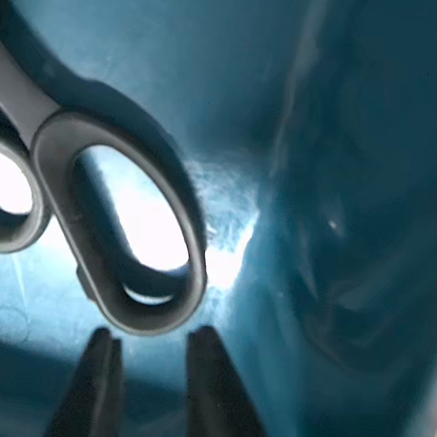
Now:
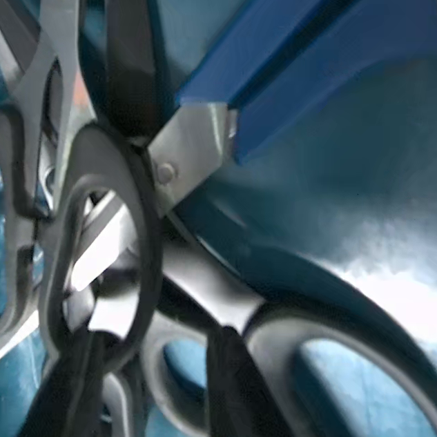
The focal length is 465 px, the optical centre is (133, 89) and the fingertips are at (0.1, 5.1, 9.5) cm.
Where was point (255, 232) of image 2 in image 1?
[58, 53]
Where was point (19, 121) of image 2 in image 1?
out of view
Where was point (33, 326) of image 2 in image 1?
out of view
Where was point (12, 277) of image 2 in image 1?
out of view
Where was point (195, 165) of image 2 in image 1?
out of view
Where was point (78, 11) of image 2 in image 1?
out of view
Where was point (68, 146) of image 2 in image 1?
out of view
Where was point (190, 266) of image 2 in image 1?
out of view
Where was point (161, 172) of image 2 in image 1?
out of view
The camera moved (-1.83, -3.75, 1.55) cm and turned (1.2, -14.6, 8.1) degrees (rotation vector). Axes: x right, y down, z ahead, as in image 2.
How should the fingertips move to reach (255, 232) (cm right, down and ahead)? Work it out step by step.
Match in image 1: (58, 53)
Lens distortion: small
Corrected for the turn = (58, 53) rotated by (-1.2, 14.6, -8.1) degrees = (173, 66)
Shift in y = 66 − 232 = -166 px
Pixels from centre = 66 − 89 = -23 px
Depth = (focal length × move down − pixels from centre × move ahead) ÷ shift = (465 × (-3.75) − (-23) × 1.55) ÷ (-166) = (-1743.75 − (-35.65)) ÷ (-166) = -1708.1 ÷ (-166) = 10.3 cm
Right of the camera ≈ 2.7 cm
Down from the camera ≈ 2.9 cm
Offset = (right, down, depth) − fingertips = (2.7, 2.9, 10.3) − (0.1, 5.1, 9.5) = (2.6, -2.2, 0.8) cm
Between the fingers? no
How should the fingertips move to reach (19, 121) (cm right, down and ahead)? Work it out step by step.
Match in image 1: out of view, so can't triangulate
Estimated depth ≈ 10.7 cm
Right of the camera = (x − centre x) × depth ÷ focal length = (19 − 133) × 10.7 ÷ 465 = -2.6 cm
Down from the camera = (y − centre y) × depth ÷ focal length = (121 − 89) × 10.7 ÷ 465 = 0.7 cm
Offset = (right, down, depth) − fingertips = (-2.6, 0.7, 10.7) − (0.1, 5.1, 9.5) = (-2.7, -4.4, 1.2) cm
Between the fingers? no
